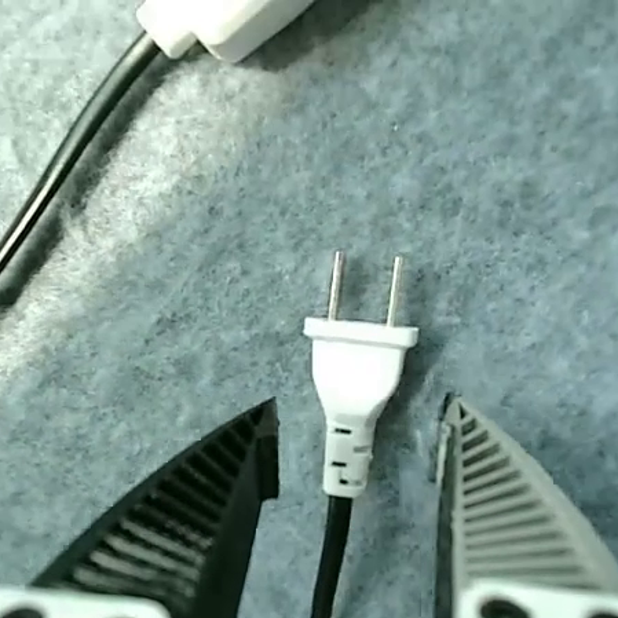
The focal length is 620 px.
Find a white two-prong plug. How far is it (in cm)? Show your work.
Position in the image: (358, 357)
Edges: (313, 379), (402, 368)
Span in pixels = sqrt((402 - 313)**2 + (379 - 368)**2) = 90 px
Real span ~ 1.9 cm
Distance = focal length * real span / span in pixels = 620 * 1.9 / 90 = 13.1 cm
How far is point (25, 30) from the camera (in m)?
0.14
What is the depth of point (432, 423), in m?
0.14
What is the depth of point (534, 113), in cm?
13.5
